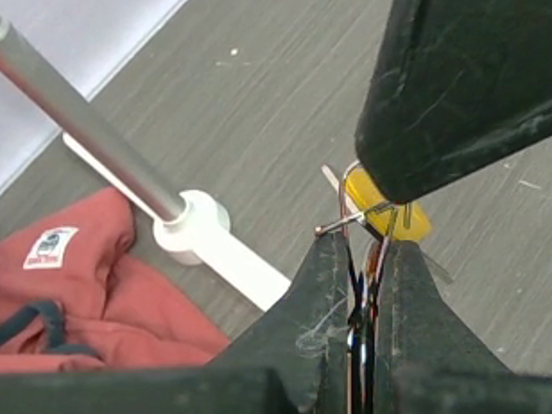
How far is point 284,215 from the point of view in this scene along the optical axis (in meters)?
0.586

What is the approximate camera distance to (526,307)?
472 millimetres

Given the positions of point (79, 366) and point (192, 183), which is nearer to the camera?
point (79, 366)

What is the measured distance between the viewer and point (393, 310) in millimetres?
101

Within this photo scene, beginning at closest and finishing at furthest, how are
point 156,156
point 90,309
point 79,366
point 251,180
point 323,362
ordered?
point 323,362, point 79,366, point 90,309, point 251,180, point 156,156

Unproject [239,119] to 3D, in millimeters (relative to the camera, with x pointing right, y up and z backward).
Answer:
(-32, 81, -655)

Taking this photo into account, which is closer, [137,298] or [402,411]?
[402,411]

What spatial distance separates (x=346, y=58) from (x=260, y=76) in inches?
3.36

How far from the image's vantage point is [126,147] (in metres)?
0.505

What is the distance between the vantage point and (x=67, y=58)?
2.415 feet

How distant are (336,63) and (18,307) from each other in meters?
0.336

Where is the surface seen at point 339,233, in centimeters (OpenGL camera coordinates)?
(1.3, -0.5, -14.5)

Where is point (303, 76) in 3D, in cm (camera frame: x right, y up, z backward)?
(2.7, 12.2, -65.1)

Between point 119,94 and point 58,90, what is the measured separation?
0.297m

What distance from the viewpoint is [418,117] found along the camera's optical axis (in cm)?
10.1

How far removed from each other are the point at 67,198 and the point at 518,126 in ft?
2.082

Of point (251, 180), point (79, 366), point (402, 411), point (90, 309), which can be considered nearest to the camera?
point (402, 411)

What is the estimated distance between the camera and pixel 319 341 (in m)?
0.091

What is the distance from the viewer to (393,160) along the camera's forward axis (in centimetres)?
10.5

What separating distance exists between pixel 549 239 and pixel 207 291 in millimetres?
270

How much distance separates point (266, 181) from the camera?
609 mm

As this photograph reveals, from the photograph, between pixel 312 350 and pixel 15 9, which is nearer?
pixel 312 350

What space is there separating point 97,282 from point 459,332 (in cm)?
51.8
